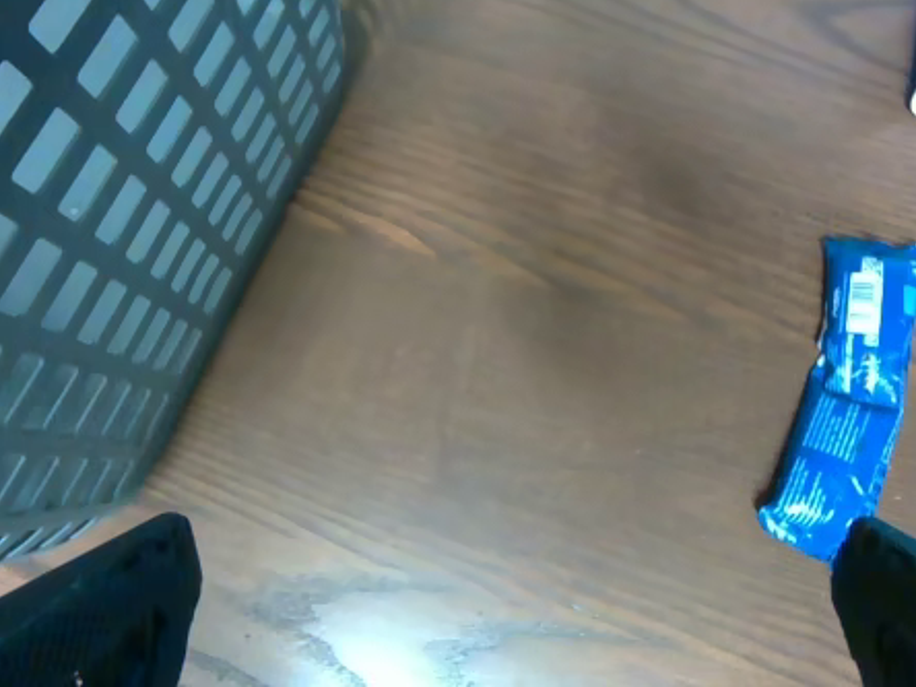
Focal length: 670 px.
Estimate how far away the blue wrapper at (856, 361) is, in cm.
39.8
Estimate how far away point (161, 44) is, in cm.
23.3
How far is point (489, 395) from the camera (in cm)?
39.9
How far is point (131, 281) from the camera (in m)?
0.272
